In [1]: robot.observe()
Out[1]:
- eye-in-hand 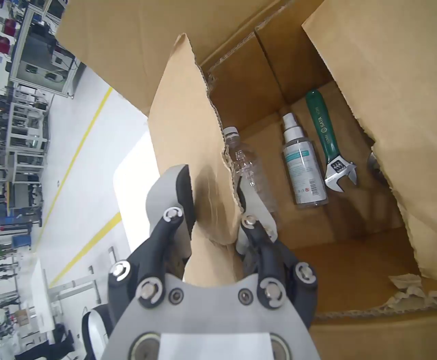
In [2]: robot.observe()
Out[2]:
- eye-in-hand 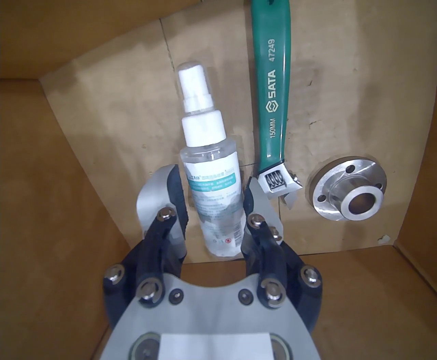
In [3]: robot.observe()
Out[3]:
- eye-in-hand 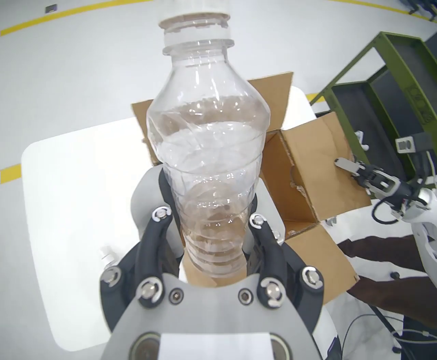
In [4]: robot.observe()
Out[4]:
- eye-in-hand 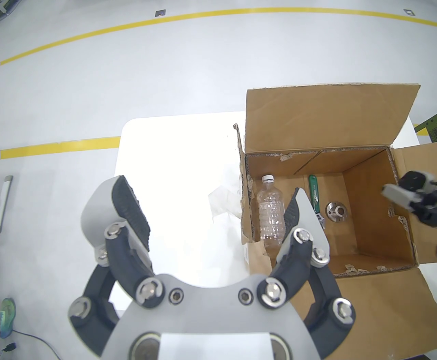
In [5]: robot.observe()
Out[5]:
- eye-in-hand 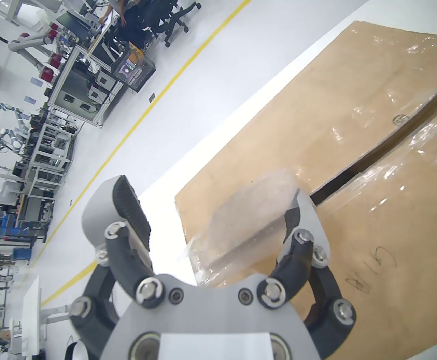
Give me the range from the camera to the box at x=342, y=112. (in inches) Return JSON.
{"value_in": 5.7}

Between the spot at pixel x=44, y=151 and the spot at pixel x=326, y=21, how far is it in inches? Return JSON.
{"value_in": 212.4}

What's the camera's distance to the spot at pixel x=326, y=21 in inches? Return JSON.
{"value_in": 38.2}

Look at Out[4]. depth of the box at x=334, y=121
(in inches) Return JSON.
{"value_in": 11.1}

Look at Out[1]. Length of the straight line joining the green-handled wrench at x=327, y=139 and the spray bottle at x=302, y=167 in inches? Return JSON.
{"value_in": 2.1}

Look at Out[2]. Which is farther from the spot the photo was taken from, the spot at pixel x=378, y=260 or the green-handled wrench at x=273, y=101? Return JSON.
{"value": "spot at pixel x=378, y=260"}

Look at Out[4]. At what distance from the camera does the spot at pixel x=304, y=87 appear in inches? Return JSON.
{"value_in": 9.7}

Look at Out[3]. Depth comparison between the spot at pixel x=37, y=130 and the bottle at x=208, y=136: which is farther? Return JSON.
{"value": "spot at pixel x=37, y=130"}

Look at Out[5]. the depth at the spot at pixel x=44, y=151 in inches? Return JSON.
{"value_in": 140.5}

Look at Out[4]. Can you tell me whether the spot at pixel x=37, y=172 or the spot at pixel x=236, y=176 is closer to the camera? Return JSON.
{"value": "spot at pixel x=236, y=176"}

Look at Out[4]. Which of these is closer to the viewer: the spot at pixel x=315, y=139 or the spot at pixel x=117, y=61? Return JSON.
{"value": "spot at pixel x=315, y=139"}

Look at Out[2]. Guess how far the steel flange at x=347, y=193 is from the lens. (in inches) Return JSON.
{"value_in": 4.3}

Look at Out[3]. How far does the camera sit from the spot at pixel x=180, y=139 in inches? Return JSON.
{"value_in": 2.9}

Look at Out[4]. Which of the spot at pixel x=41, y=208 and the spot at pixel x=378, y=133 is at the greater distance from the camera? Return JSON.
{"value": "spot at pixel x=41, y=208"}

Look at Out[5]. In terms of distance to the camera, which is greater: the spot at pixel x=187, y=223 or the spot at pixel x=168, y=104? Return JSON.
{"value": "spot at pixel x=168, y=104"}

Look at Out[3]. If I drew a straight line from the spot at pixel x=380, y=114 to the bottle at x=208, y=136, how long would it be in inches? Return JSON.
{"value_in": 53.1}

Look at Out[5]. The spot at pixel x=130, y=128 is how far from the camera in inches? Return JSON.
{"value_in": 89.9}

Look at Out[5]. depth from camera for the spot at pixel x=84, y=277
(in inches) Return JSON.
{"value_in": 81.9}

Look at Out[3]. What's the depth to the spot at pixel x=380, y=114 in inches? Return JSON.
{"value_in": 35.3}

